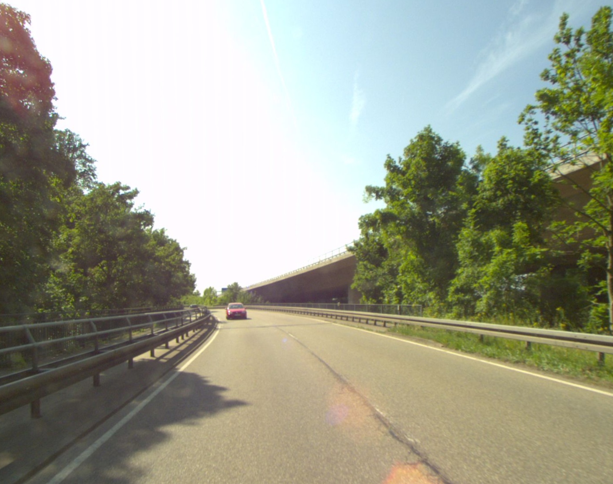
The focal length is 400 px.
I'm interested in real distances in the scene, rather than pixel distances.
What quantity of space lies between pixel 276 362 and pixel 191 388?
134 inches

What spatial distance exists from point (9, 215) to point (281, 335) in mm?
13304

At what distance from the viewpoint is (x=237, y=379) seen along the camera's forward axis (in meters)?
8.18

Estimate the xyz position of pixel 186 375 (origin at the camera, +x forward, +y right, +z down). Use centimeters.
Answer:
(875, -292, 305)

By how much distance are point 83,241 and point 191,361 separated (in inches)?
801

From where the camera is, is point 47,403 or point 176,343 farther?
point 176,343

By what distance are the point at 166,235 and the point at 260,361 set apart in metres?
64.9

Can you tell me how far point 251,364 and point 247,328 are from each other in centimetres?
1396

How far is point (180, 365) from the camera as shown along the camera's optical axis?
9857 millimetres

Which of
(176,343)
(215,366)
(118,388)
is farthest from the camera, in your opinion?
(176,343)

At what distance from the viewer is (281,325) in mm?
16120

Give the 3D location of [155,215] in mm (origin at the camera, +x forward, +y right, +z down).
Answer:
(32698, -12955, -2226)

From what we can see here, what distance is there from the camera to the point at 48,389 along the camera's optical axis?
4.46m

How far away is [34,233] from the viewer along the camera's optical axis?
18264 mm

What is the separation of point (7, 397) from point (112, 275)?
29.0 m

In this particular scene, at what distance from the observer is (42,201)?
1662cm

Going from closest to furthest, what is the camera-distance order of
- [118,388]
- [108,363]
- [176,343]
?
[108,363]
[118,388]
[176,343]

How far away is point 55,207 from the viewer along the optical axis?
14.2m

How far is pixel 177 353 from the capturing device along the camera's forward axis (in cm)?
1214

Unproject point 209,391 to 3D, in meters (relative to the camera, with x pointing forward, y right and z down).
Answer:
(7.10, -1.92, 2.77)

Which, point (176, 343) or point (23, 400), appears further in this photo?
point (176, 343)

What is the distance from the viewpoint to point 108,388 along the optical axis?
22.4 ft

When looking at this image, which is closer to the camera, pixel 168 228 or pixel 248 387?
pixel 248 387
